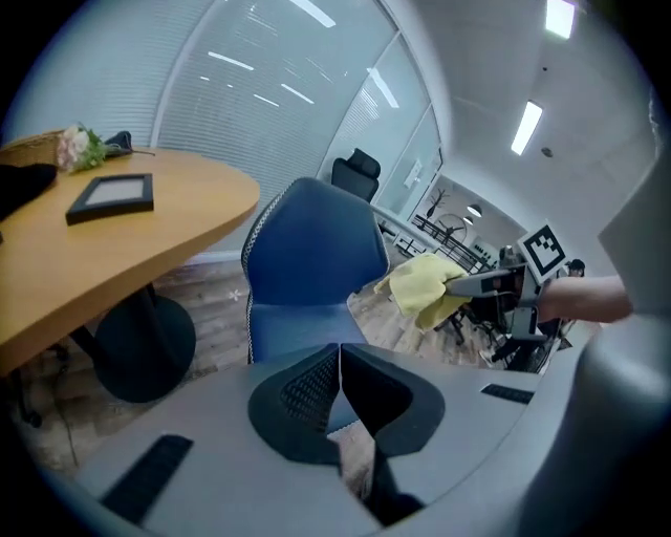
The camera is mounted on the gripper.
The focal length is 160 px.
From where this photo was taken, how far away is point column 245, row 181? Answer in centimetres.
Around 37 cm.
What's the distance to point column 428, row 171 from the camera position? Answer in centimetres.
Around 252 cm.
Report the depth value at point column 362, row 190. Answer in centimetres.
Around 131 cm.
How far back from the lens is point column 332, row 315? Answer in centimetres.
Around 55 cm.
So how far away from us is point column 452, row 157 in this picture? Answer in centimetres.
Around 273 cm.
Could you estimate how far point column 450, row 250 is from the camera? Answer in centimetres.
Around 311 cm.
